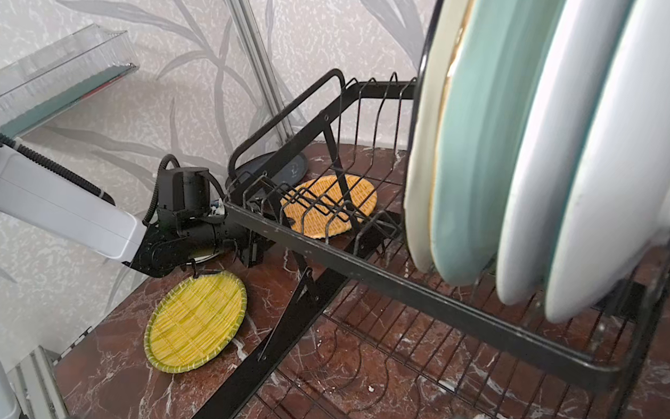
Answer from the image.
The distance from the camera to pixel x=443, y=31 is 142 millimeters.
The camera sees pixel x=88, y=63 at a depth of 544 millimeters.
Looking at pixel x=225, y=237 and pixel x=66, y=275, the camera sits closer to pixel x=225, y=237.
